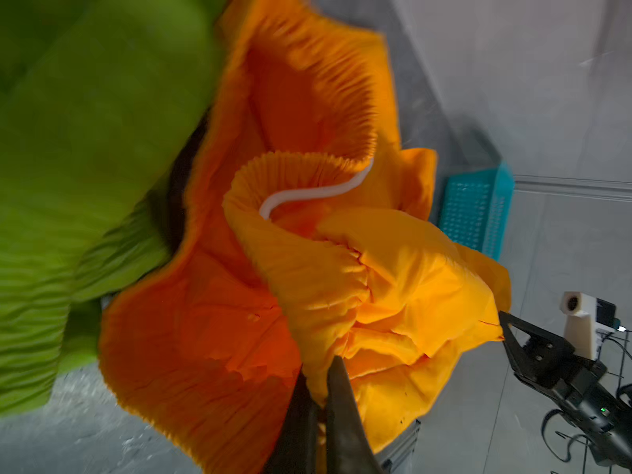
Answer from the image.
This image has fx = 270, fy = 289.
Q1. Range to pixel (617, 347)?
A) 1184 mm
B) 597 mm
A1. B

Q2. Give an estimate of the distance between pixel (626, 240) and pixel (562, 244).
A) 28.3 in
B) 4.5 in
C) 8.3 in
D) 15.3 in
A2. B

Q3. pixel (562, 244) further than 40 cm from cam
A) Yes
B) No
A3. A

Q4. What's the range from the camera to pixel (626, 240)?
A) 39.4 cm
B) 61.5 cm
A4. B

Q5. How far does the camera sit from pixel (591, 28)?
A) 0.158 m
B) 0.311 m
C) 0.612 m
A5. B

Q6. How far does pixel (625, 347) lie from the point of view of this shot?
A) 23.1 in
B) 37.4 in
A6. A

